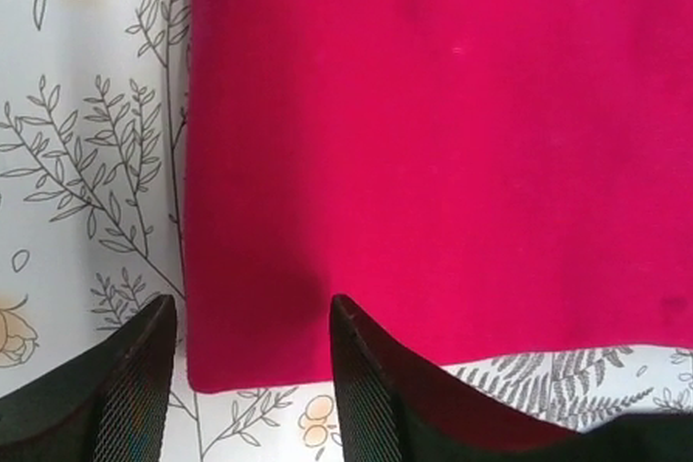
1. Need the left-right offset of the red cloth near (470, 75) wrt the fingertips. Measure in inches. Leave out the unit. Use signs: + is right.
+2.3
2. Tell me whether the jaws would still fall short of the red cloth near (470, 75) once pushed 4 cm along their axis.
yes
